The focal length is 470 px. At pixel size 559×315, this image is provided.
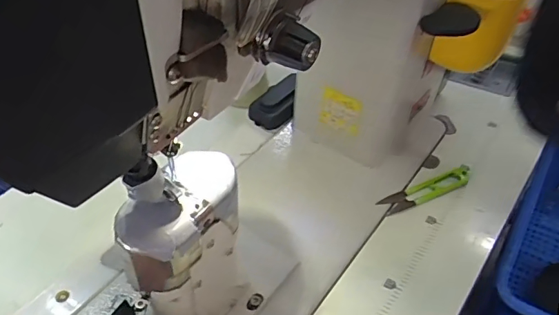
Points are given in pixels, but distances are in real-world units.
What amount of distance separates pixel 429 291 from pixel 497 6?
0.285 m

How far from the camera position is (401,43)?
507mm

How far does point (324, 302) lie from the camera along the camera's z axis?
1.514 feet

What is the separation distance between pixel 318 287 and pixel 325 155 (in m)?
0.176

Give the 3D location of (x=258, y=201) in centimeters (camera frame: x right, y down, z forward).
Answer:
(-2.4, 5.1, 55.0)

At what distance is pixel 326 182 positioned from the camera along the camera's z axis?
0.570 metres

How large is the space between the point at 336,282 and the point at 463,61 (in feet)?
0.887

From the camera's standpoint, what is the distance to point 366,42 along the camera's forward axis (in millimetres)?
473

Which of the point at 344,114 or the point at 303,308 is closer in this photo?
the point at 303,308

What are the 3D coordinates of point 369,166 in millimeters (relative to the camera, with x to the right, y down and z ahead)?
(110, 11, 578)

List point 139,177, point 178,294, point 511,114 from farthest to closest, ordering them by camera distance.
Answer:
1. point 511,114
2. point 178,294
3. point 139,177

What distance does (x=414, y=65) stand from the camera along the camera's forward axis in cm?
56.3

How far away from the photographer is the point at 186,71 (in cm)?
21.0

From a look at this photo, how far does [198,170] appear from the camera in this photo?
0.341 metres

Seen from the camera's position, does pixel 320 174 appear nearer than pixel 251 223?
No

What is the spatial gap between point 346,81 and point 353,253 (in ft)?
0.628

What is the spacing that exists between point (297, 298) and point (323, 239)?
0.080 metres

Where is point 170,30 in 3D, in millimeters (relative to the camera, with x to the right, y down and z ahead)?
(-44, -51, 192)

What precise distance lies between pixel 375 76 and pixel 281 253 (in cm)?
22.5

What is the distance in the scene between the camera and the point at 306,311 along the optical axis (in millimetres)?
457

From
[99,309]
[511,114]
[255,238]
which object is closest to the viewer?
[99,309]

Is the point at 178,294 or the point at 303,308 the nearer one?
the point at 178,294

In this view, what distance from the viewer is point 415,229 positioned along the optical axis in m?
0.524
